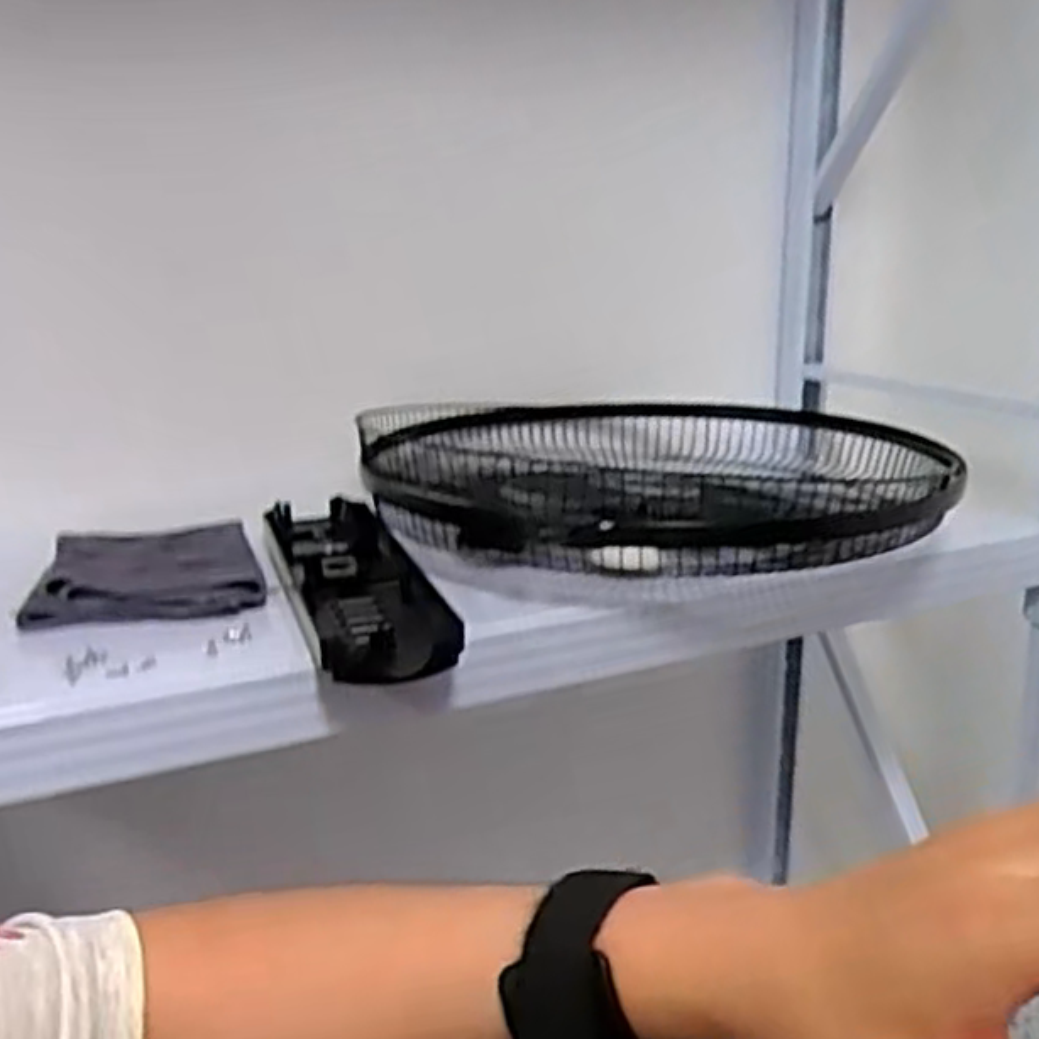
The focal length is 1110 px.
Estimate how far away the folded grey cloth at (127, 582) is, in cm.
82.2
